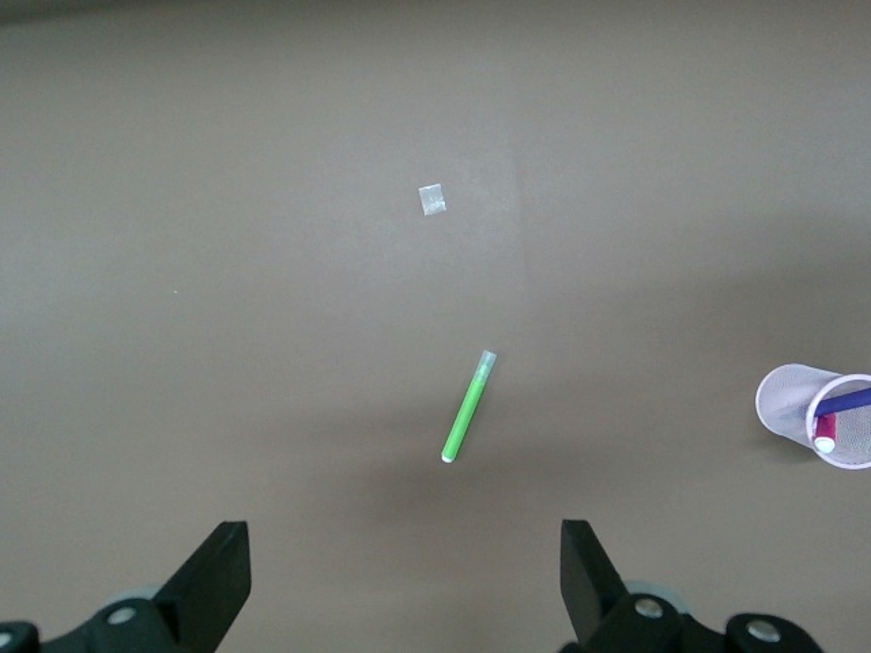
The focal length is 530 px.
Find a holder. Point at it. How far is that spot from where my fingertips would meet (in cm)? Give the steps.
Where the fingertips would meet: pixel (406, 531), depth ≈ 16.4 cm
Holder: pixel (769, 407), depth ≈ 55.4 cm
Forward = object depth - fingertip depth = 55.4 - 16.4 = 39.0 cm
Right of the fingertips ≈ 35.9 cm
Down from the fingertips ≈ 1.7 cm
Straight-line distance = sqrt(forward^2 + right^2 + down^2) = sqrt(39.0^2 + 35.9^2 + 1.7^2) = 53.0 cm
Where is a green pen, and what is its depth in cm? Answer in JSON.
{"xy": [467, 407], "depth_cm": 57.7}
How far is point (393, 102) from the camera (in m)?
0.560
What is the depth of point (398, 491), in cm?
59.7
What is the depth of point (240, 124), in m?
0.566
